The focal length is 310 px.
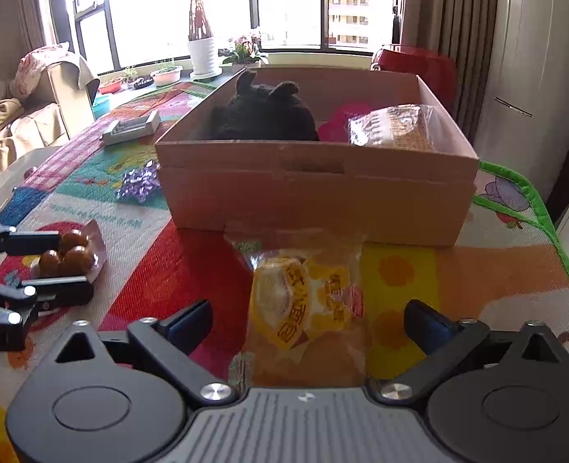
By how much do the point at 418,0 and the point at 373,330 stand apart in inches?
41.92

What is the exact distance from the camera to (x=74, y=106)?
1300 mm

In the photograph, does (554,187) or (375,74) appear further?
(554,187)

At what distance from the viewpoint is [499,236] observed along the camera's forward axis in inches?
7.15

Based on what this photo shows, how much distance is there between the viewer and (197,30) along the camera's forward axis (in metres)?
2.245

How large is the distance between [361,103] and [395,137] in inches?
5.53

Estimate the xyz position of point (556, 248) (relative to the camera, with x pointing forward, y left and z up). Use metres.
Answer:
(0.159, -0.198, -0.013)

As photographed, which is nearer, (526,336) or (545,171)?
(526,336)

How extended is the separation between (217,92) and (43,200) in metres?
0.228

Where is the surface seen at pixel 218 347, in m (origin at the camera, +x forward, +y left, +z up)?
(0.146, 0.034, -0.059)

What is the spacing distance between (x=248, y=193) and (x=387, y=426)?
156 mm

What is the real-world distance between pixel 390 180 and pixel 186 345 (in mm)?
130

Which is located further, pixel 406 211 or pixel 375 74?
pixel 375 74

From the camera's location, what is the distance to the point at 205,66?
2470mm

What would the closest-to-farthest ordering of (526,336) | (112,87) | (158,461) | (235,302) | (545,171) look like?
(158,461), (526,336), (235,302), (545,171), (112,87)

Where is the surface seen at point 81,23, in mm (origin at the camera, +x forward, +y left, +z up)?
(2684, 2761, 2720)

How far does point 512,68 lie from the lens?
0.594 metres

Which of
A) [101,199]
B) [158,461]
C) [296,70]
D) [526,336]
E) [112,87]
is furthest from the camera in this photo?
[112,87]

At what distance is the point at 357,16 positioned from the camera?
2.203 m

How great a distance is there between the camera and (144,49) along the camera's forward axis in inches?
112.23

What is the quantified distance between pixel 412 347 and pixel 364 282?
0.156 feet

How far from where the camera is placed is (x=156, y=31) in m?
2.662

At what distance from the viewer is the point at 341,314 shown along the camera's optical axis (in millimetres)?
115
